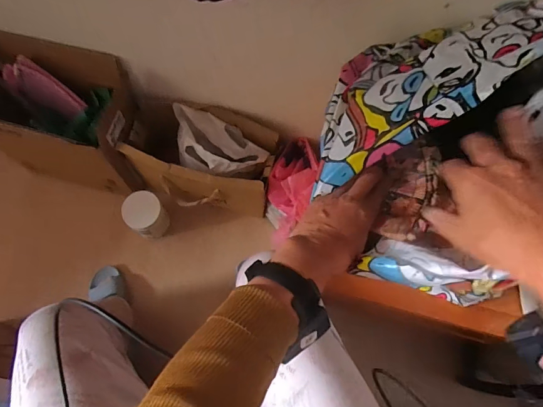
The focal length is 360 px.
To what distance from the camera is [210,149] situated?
86.6 cm

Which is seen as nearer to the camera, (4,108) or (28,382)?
(28,382)

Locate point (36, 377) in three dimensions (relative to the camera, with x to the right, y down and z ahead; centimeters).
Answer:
(-27.6, 20.5, 40.4)

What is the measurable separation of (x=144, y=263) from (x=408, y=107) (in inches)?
32.66

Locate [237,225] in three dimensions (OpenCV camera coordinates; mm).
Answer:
(-104, 65, 1088)

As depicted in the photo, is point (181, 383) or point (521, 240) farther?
point (521, 240)

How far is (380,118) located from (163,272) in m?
0.784

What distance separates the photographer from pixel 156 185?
993 millimetres

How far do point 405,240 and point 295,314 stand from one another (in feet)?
0.526

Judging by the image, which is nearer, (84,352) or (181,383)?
(181,383)

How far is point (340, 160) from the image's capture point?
43.8cm

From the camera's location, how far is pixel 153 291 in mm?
980

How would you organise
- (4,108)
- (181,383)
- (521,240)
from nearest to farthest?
1. (181,383)
2. (521,240)
3. (4,108)

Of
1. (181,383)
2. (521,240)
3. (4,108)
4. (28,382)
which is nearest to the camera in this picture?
(181,383)

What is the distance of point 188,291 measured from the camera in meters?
0.997

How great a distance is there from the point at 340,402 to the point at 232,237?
2.252 ft

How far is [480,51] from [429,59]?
0.047m

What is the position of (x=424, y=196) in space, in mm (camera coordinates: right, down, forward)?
(179, -8, 442)

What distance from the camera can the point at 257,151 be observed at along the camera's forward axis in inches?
34.36

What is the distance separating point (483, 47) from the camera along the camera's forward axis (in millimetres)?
379

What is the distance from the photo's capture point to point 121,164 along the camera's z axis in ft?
2.869

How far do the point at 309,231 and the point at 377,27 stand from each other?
0.327 metres

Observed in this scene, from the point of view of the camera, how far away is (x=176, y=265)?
3.344 feet
